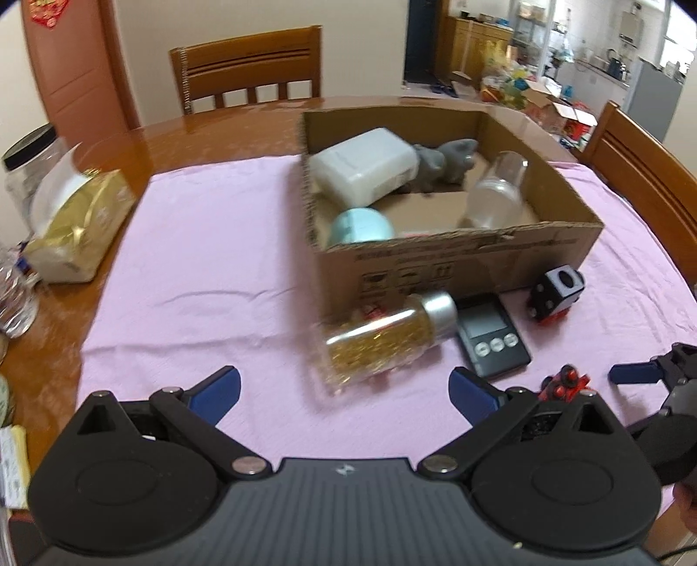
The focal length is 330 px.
Question: So how far away from us is pixel (237, 85) in this picture?
Answer: 668 millimetres

Question: What distance is pixel (454, 241) from the camera at?
Answer: 196 millimetres

Question: Q: distance between pixel (454, 241) and pixel (415, 354)?
Answer: 78 millimetres

